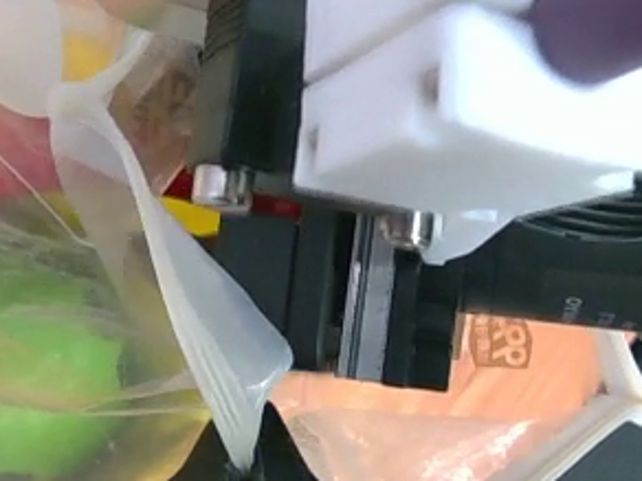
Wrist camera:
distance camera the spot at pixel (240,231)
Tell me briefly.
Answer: Estimated at 0.124 meters.
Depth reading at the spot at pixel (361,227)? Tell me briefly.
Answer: 0.129 meters or so.
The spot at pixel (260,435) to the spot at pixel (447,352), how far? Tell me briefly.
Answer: About 0.032 meters.
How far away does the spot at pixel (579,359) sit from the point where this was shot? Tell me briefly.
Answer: Around 0.411 meters.
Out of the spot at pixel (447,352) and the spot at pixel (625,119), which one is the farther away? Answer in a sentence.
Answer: That's the spot at pixel (447,352).
